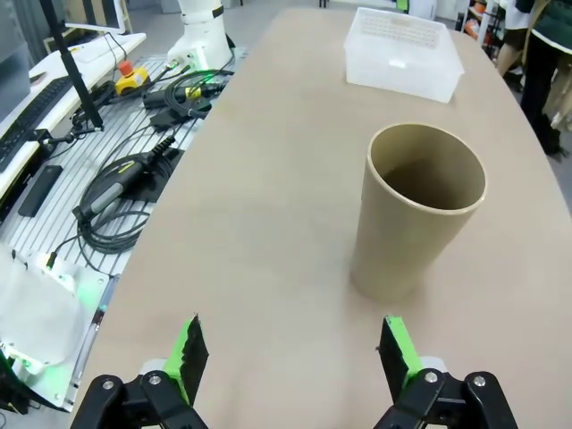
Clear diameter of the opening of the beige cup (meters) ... 0.081
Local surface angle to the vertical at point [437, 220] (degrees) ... 3
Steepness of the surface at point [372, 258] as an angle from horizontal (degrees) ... 86
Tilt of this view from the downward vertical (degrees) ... 37
